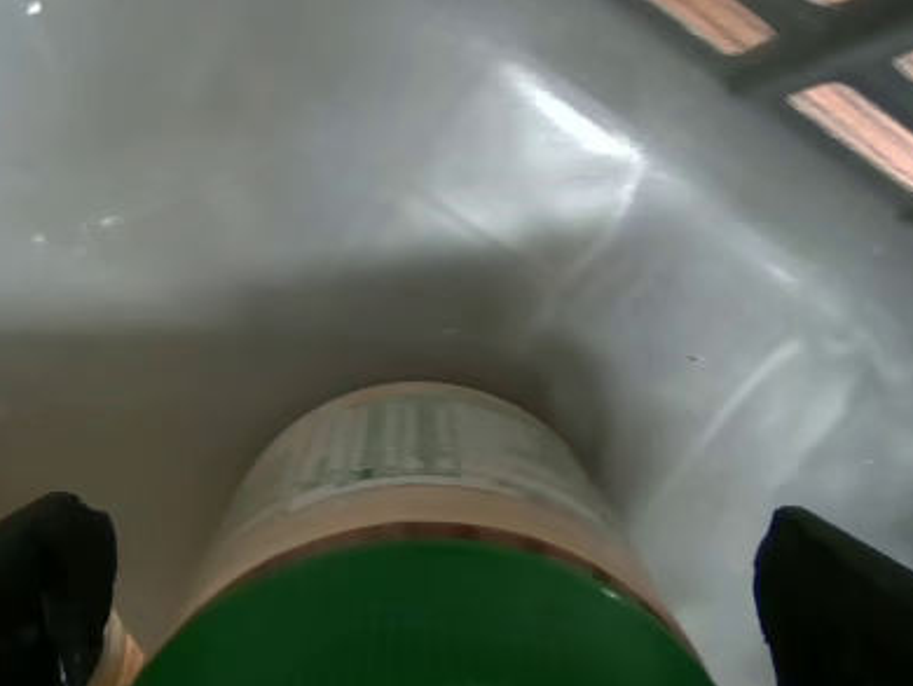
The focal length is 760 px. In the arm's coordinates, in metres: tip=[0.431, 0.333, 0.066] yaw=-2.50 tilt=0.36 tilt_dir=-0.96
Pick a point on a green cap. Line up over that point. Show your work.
Green cap: pixel (436, 612)
Going straight down, the gripper lands at: (420, 541)
Error right in the picture: about 0.002 m
Error up in the picture: about 0.004 m
Picture right, in the arm's axes = (cos(yaw), sin(yaw)) = (cos(-2.50), sin(-2.50)) = (-0.801, -0.598)
Picture up, in the arm's axes = (-sin(yaw), cos(yaw)) = (0.598, -0.801)
Move = error right * picture right + error up * picture up = 0.002 * (-0.801, -0.598) + 0.004 * (0.598, -0.801) = (0.001, -0.004) m
Target = tip + move = (0.431, 0.333) + (0.001, -0.004) = (0.432, 0.329) m
Length of the move = sqrt(0.001^2 + (-0.004)^2) = 0.004 m
Lined up before moving (within 0.02 m)? 0.004 < 0.02, so yes
